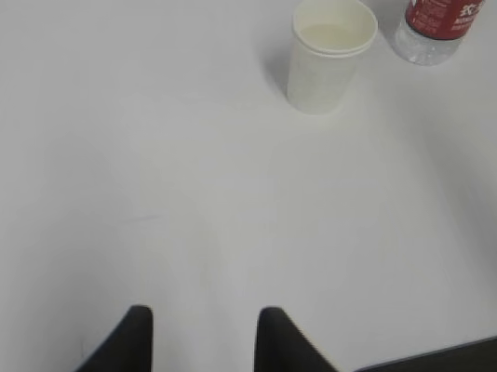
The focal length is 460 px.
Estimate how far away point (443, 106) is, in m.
0.44
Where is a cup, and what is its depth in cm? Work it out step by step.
Position in the image: (334, 30)
Endpoints: (292, 53), (359, 59)
Apparent span = √((359 - 292)² + (59 - 53)²) = 67 px
True span ≈ 5.5 cm
Depth = focal length × true span / apparent span = 460 × 5.5 / 67 = 37.8 cm
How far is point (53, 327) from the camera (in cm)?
34.0
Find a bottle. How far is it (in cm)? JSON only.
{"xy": [434, 27], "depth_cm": 42.8}
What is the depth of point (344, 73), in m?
0.39
